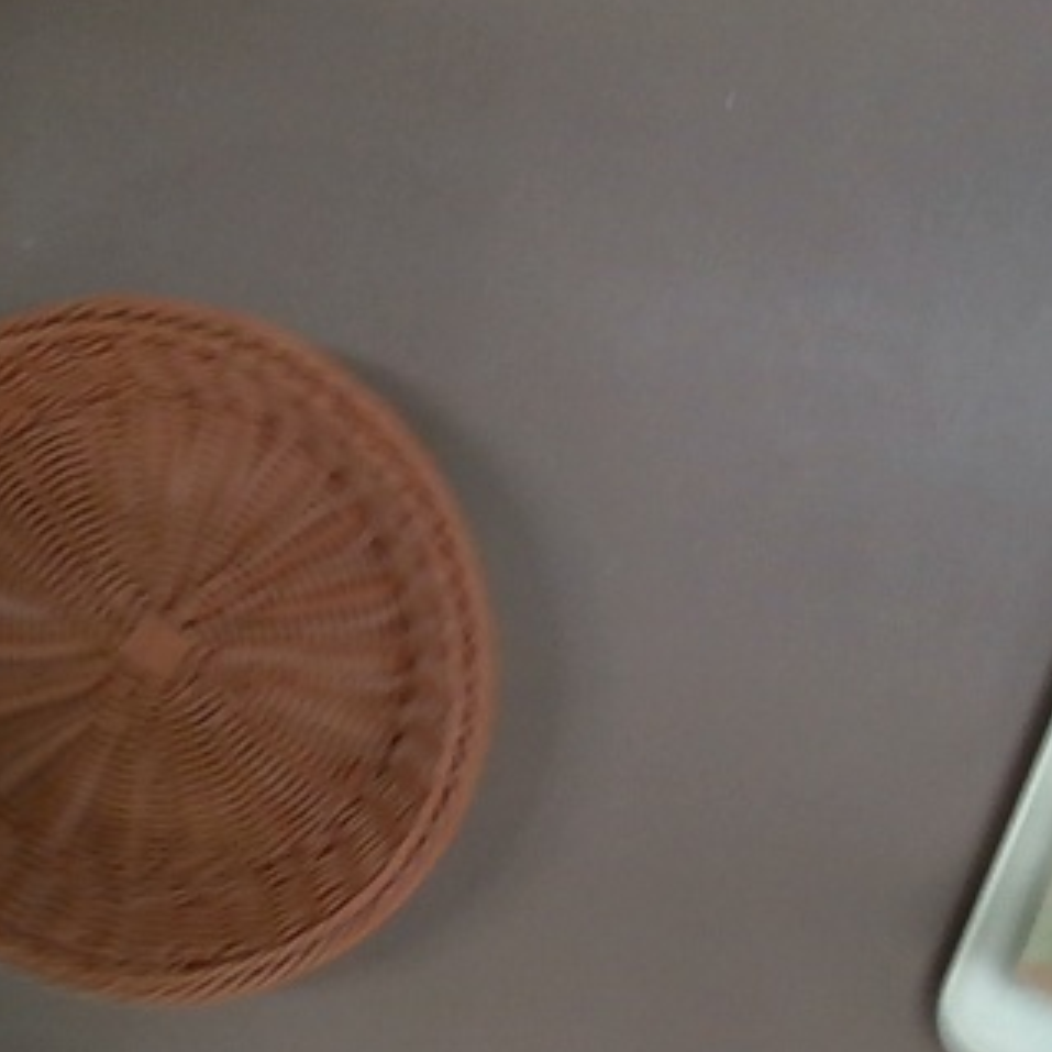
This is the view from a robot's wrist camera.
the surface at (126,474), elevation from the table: 16 mm
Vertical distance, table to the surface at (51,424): 25 mm
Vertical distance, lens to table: 553 mm
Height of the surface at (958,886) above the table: 0 mm
